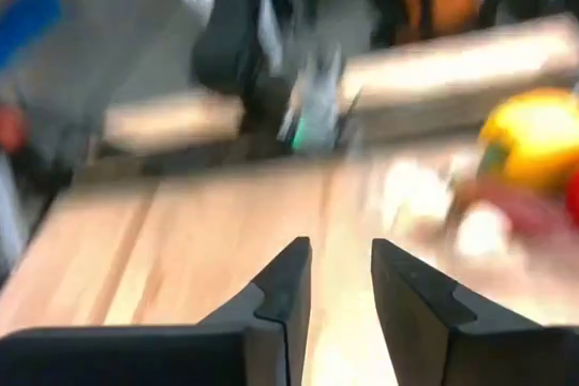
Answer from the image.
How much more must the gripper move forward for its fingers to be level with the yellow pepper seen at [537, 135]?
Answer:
184 mm or so.
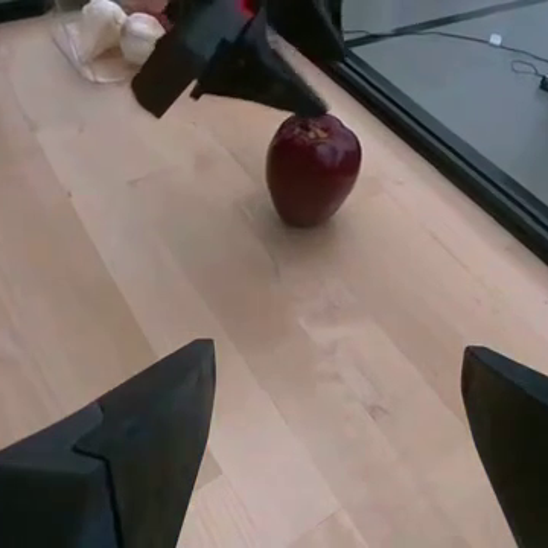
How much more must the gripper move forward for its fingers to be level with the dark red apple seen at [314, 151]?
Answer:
253 mm or so.
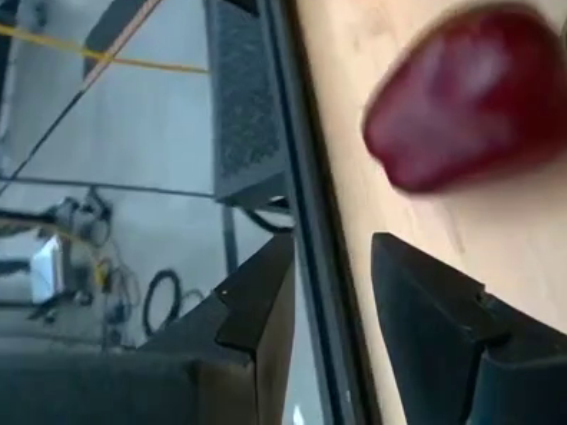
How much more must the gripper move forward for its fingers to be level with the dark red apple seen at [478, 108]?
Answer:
58 mm or so.
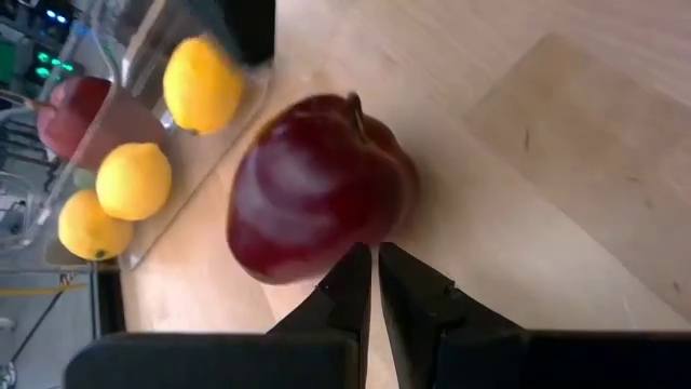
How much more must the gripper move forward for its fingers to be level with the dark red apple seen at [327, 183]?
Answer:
13 mm or so.
